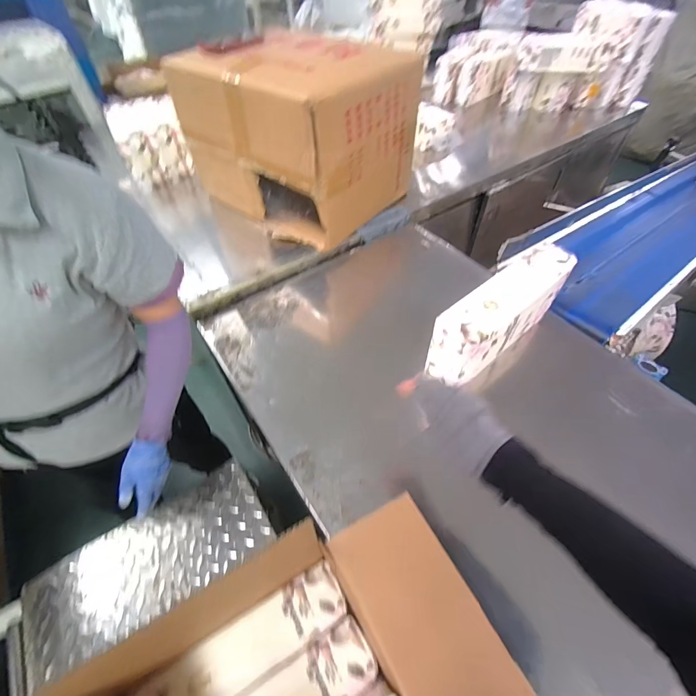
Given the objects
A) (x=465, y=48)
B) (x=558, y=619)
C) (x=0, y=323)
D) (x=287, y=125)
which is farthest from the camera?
(x=465, y=48)

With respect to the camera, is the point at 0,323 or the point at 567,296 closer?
the point at 0,323

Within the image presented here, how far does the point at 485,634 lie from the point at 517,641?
4.25 inches

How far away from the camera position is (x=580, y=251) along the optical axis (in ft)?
3.454

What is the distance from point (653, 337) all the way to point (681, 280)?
1.720ft

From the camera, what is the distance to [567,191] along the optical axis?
1.677 metres

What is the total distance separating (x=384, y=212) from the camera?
1.069 meters

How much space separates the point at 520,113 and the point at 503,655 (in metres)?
1.876

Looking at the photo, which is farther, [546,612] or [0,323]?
[546,612]

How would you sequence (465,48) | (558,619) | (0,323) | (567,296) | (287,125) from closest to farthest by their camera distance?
1. (0,323)
2. (558,619)
3. (287,125)
4. (567,296)
5. (465,48)

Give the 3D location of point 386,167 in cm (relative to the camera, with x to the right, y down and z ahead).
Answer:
(10.6, -49.4, 96.2)

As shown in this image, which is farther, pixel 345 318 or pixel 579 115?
pixel 579 115

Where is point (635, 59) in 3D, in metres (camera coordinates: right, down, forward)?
(1.139, -1.141, 1.393)

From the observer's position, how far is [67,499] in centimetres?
112.6

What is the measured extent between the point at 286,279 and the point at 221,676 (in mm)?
807

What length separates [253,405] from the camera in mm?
718

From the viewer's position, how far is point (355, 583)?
1.546ft

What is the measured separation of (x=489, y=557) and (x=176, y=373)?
0.682m

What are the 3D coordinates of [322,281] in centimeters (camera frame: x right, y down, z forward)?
(-7.1, -18.7, 99.7)

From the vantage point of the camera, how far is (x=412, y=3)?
1.656 m

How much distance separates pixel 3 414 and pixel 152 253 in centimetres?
32.7

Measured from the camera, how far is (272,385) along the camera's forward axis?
2.425 ft

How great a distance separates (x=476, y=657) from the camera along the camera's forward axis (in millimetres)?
434
